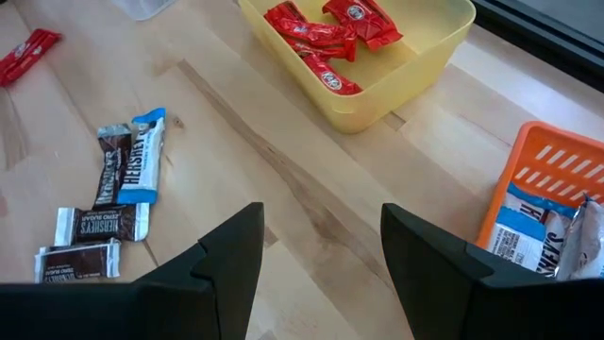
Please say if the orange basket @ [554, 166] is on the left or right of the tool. right
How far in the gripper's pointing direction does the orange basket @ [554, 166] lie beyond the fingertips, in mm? 90 millimeters
